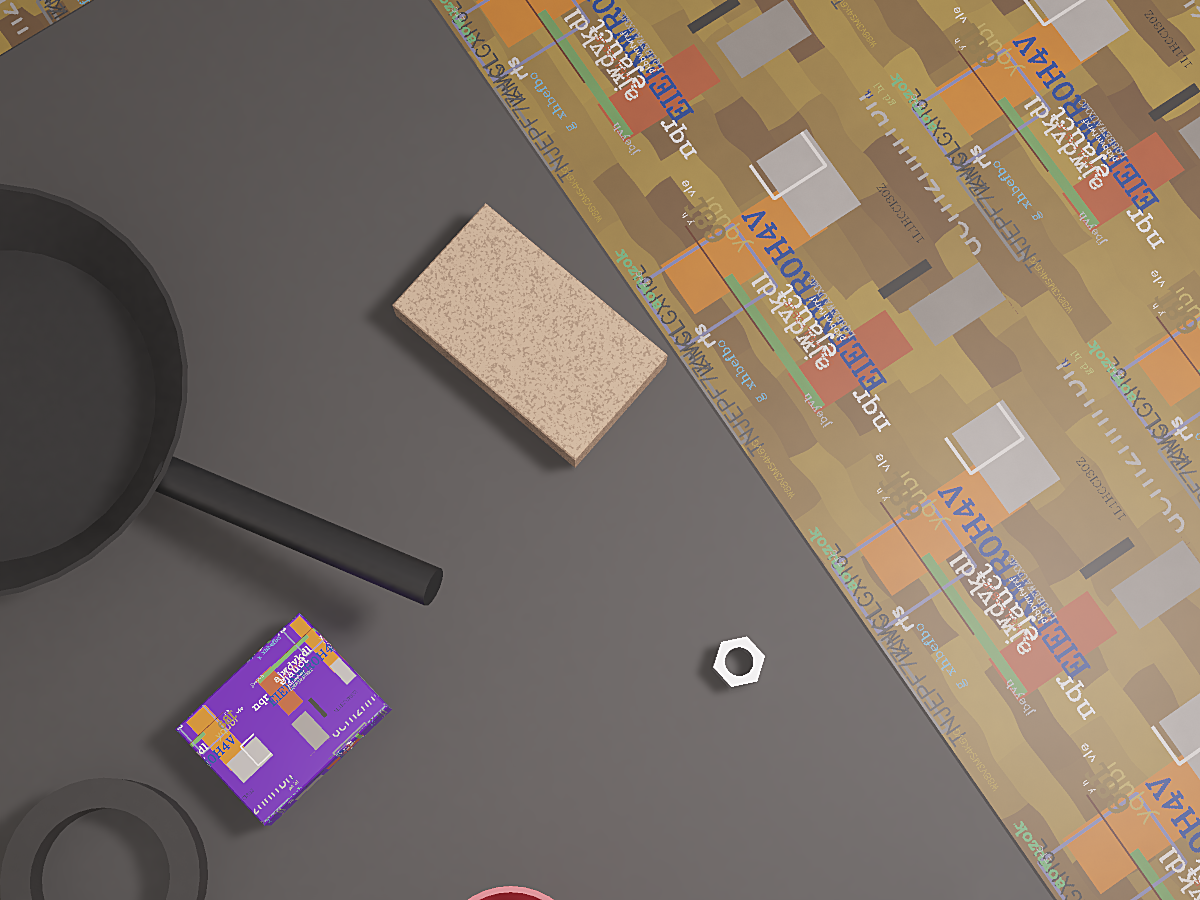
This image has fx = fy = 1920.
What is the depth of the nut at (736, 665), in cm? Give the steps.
Real size ≈ 3.0 cm
Endpoints: (730, 687), (746, 637)
Size in the image = √((746 − 730)² + (687 − 637)²) = 52 px
Distance = focal length × real size / size in the image = 1920 × 3.0 / 52 = 110.8 cm
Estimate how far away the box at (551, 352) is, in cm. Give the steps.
Real size ≈ 14.1 cm
Endpoints: (438, 256), (622, 412)
Size in the image = √((622 − 438)² + (412 − 256)²) = 241 px
Distance = focal length × real size / size in the image = 1920 × 14.1 / 241 = 112.3 cm
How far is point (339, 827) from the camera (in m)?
1.073
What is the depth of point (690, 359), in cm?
177.4
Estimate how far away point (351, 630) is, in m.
1.095
